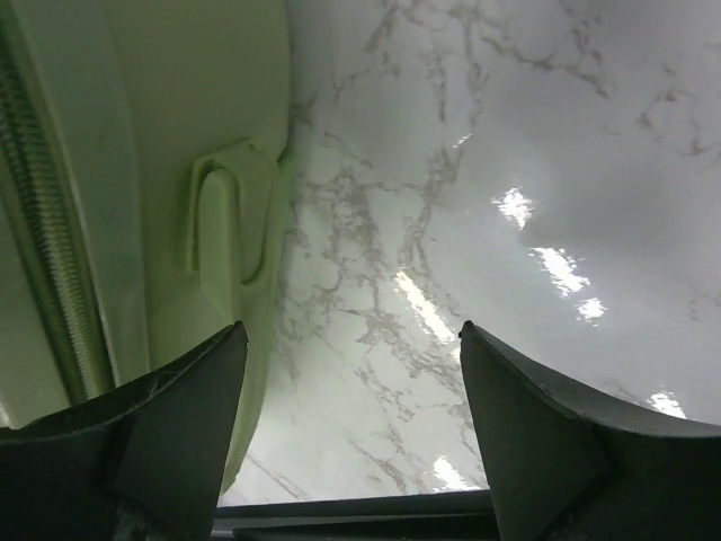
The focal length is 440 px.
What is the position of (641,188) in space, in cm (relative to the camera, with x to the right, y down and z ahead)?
(9.1, -2.6, 13.9)

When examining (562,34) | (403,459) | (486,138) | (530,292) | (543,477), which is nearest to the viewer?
(543,477)

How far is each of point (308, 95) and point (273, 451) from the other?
0.30 metres

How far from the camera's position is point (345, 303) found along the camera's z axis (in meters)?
0.24

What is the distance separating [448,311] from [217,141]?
0.400 ft

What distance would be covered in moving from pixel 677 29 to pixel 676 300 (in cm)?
8.5

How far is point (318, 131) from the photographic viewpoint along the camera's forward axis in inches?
7.59

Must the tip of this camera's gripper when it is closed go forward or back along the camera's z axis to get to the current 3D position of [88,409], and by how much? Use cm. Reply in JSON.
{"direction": "back", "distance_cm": 6.9}

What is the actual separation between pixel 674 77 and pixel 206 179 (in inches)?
5.53

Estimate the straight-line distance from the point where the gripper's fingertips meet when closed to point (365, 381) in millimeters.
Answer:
120

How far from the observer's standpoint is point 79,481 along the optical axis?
0.197 ft

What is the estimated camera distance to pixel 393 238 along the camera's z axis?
199mm

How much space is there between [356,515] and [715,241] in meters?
0.32

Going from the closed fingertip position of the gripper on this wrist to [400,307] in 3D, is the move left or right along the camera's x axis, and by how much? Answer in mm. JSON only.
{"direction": "right", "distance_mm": 23}

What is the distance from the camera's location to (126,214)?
120 millimetres

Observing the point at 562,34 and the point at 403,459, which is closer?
the point at 562,34

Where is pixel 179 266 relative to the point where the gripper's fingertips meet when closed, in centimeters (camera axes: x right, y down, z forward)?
(-6.0, -2.2, 0.2)

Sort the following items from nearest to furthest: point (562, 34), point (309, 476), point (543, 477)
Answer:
1. point (543, 477)
2. point (562, 34)
3. point (309, 476)

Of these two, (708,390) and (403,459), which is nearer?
(708,390)

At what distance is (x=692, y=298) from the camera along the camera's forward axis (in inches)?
5.77

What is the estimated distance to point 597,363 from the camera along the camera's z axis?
176mm

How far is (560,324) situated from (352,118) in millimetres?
119

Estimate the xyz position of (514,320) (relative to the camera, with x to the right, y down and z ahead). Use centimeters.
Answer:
(6.6, 2.1, 18.7)

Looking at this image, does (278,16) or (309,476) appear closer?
(278,16)

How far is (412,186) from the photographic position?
0.597 ft

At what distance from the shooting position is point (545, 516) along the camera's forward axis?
0.08 m

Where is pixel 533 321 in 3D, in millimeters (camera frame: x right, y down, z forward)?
(73, 21, 183)
